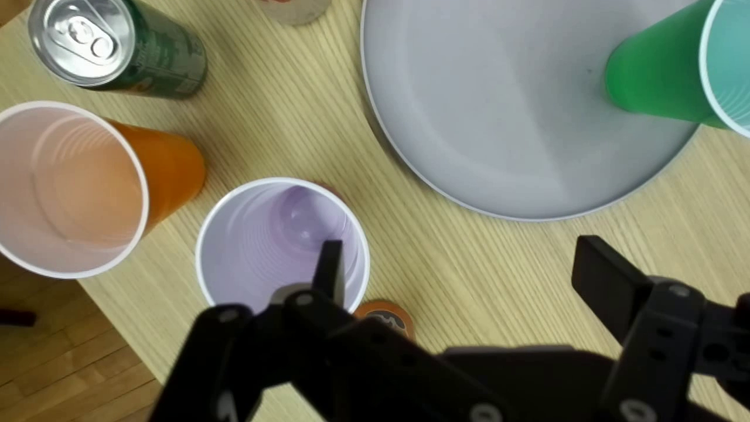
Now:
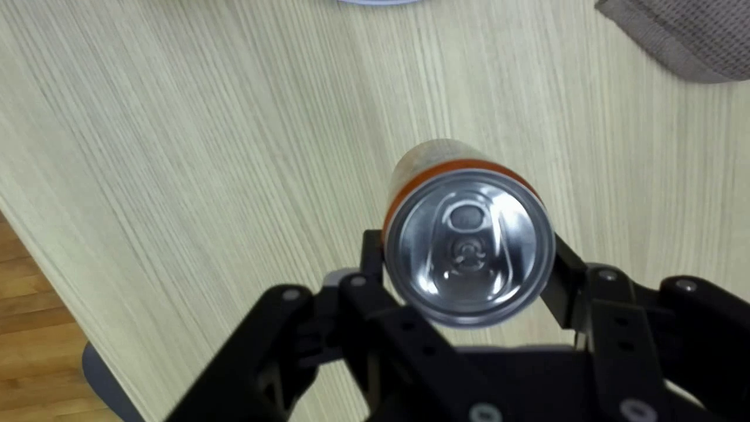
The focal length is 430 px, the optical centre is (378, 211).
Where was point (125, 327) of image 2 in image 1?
out of view
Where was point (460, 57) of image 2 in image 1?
[662, 231]
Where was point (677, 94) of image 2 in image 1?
out of view
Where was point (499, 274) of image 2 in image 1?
out of view
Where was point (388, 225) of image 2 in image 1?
moved
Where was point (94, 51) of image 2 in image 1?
hidden
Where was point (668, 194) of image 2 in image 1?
out of view
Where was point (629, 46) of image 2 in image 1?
out of view
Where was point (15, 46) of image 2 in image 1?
hidden
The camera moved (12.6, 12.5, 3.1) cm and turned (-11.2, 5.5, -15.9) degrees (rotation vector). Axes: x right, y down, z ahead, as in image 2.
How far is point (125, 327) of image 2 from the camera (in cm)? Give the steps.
Same point in image 1: out of view, so can't triangulate
Depth ≈ 44.0 cm
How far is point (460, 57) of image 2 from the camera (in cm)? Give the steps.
Same point in image 1: (662, 231)
Lens distortion: small
Without the rotation = (662, 231) rotated by (11.2, -5.5, 15.9) degrees = (601, 216)
Shift in y = 216 − 57 = 159 px
Pixels from centre = 216 − 211 = 5 px
Depth = (focal length × move down − pixels from centre × move ahead) / shift = (430 × 12.5 − 5 × 3.1) / 159 = (5375 − 15.5) / 159 = 5359.5 / 159 = 33.7 cm
